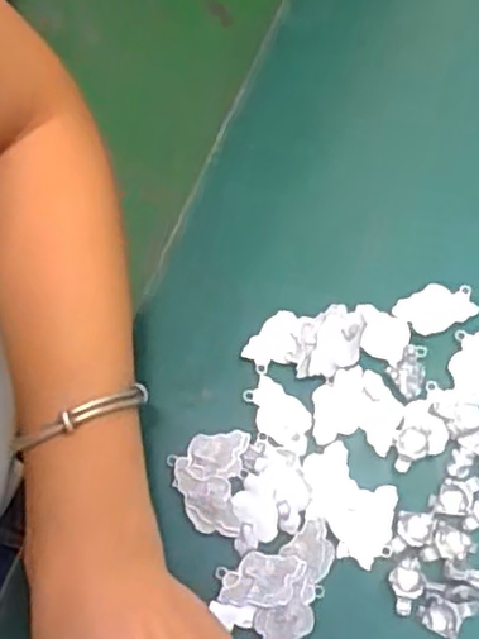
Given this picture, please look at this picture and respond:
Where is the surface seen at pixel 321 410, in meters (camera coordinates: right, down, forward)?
(0.038, 0.043, 0.383)

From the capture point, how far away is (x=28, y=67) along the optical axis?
342 mm

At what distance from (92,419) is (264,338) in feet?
0.340

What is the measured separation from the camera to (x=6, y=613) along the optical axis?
0.349 metres

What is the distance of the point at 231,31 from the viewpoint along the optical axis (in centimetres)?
139.3

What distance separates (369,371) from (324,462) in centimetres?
4.9

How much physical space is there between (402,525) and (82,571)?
5.89 inches

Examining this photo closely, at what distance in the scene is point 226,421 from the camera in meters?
0.378

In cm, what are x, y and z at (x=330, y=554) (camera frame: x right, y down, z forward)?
(4.0, 10.5, 36.2)

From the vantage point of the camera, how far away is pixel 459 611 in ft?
1.161

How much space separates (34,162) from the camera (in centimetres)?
34.7

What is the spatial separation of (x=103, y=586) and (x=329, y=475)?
12.3 centimetres

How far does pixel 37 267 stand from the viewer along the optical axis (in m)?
0.351

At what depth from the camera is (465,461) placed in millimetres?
377

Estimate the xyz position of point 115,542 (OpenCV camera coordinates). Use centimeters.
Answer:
(-4.7, 8.4, 30.2)

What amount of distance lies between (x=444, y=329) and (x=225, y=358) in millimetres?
107

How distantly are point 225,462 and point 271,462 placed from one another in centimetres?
2.1

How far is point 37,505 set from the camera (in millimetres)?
307
